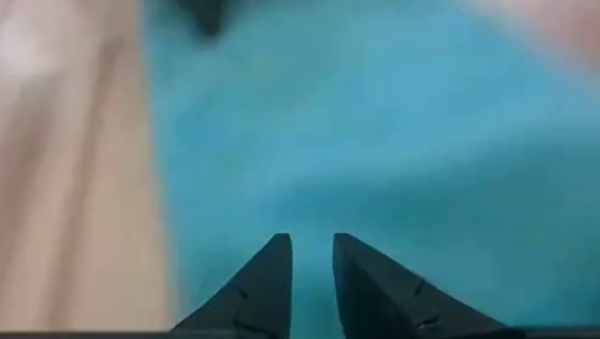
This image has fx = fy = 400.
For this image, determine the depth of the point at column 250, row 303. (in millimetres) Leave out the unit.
65
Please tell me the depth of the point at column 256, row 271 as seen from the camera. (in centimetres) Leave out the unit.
7.8
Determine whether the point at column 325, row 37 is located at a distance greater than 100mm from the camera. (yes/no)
Yes
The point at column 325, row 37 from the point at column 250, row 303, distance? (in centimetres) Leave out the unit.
20.2
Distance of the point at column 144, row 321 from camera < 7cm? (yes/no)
No
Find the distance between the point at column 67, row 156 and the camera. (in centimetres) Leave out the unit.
18.0
